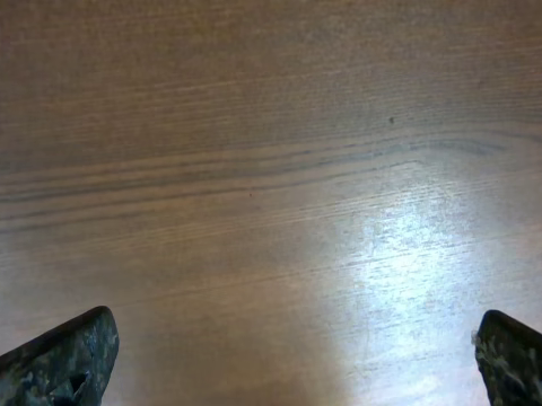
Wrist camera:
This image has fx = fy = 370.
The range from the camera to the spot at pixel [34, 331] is twenty-seven centimetres.
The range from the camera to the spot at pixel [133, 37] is twenty centimetres.
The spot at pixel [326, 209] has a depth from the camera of twenty-five centimetres.
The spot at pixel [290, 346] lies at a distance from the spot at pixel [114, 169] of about nineteen centimetres.
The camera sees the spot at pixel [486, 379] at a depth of nine centimetres.
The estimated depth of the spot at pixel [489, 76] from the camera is twenty-three centimetres.
